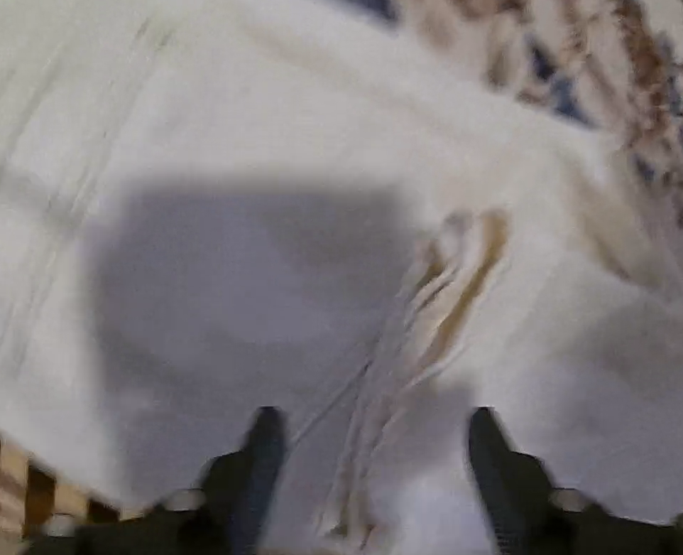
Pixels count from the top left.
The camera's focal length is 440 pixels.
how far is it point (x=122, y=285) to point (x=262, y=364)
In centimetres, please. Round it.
6 centimetres

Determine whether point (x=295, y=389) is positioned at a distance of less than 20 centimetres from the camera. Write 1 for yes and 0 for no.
1

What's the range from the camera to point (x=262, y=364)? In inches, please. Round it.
6 inches

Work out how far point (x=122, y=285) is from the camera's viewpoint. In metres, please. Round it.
0.14 metres

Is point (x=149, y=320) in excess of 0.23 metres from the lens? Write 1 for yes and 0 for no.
0

